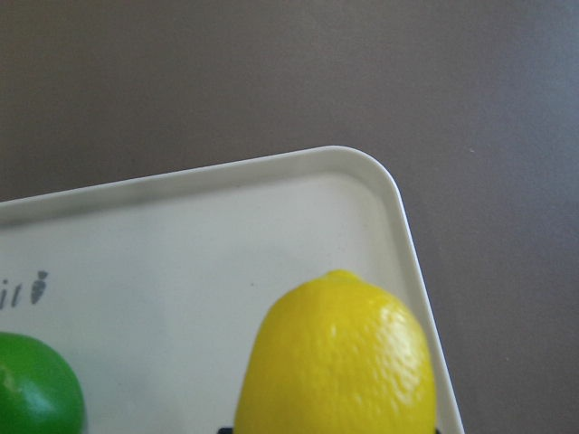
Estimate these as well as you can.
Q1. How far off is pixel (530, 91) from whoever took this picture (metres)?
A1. 0.252 m

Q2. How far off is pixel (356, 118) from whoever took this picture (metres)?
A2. 0.246 m

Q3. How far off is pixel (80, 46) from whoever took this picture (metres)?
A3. 0.256 m

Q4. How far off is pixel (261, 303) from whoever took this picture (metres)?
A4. 0.219 m

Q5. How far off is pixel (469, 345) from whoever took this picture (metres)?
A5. 0.216 m

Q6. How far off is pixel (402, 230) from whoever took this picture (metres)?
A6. 0.220 m

